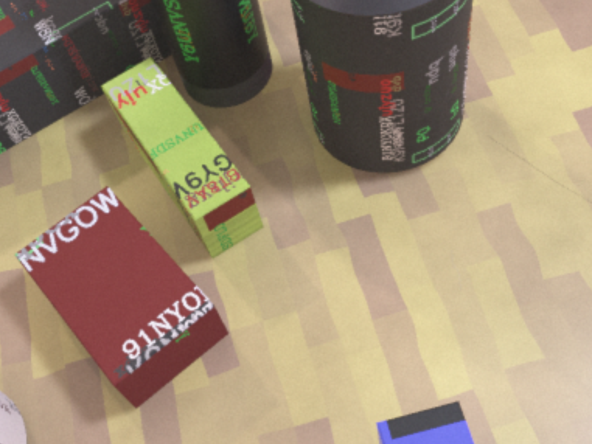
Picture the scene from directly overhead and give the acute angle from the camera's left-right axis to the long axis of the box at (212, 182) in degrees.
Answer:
57
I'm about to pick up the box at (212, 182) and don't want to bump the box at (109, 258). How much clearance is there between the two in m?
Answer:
0.018
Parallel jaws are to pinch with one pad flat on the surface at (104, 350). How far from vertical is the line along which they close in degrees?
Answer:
0
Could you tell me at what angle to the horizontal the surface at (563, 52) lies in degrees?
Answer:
0
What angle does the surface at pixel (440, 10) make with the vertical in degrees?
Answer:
0
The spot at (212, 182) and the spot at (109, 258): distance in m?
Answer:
0.056
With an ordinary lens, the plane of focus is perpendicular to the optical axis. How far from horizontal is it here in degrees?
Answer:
32
